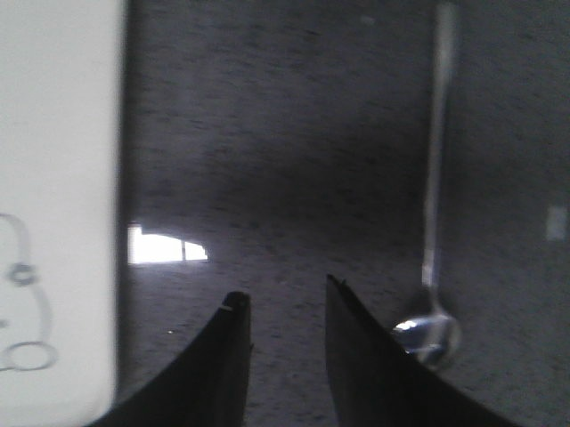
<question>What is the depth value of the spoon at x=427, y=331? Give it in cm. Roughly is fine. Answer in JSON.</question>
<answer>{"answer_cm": 22}</answer>
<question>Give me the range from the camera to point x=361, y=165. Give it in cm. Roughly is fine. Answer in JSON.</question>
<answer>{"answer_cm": 20}</answer>
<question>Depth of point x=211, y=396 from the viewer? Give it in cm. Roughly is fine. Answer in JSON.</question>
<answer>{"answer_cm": 7}</answer>
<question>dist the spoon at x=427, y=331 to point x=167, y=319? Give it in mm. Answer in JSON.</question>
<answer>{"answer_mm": 125}</answer>
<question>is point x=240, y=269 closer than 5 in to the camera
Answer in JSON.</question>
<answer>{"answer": false}</answer>
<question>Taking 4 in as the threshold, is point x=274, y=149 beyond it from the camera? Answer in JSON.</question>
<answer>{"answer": true}</answer>
